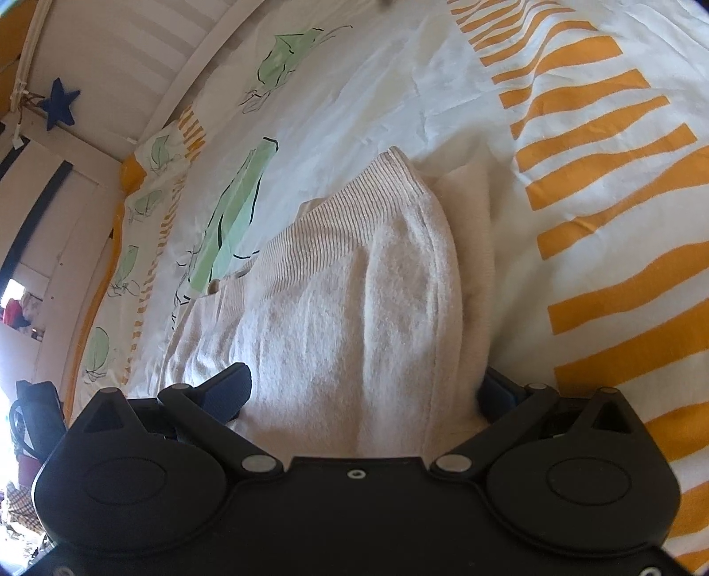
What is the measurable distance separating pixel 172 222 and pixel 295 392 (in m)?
0.72

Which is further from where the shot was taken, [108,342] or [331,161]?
[108,342]

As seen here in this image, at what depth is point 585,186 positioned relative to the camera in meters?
0.11

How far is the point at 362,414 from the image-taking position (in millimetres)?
137

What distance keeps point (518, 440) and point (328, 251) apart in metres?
0.15

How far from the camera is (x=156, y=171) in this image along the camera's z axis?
3.232 ft

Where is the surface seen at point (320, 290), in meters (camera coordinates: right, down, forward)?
(-0.021, 0.001, 0.180)

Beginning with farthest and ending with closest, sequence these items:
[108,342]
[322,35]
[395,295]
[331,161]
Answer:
[108,342] → [322,35] → [331,161] → [395,295]

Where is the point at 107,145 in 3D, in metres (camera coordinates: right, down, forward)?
(-1.085, -0.619, 1.019)

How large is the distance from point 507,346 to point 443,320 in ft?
0.09

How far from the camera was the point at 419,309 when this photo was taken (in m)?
0.13

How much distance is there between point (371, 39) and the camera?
34.5cm

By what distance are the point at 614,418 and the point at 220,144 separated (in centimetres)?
84.2

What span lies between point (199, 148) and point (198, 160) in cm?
10.5

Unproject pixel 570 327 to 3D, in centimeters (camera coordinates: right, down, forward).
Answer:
(7.5, 1.3, 10.0)

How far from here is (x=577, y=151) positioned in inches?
4.59

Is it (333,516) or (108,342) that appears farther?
(108,342)

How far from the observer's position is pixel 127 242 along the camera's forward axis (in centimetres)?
84.0

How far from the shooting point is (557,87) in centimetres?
13.1

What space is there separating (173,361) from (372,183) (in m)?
0.31

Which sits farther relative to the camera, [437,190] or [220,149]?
[220,149]

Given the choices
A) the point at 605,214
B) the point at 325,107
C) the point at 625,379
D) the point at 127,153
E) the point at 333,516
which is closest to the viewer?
the point at 333,516

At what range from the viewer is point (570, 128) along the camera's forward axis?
0.12 metres
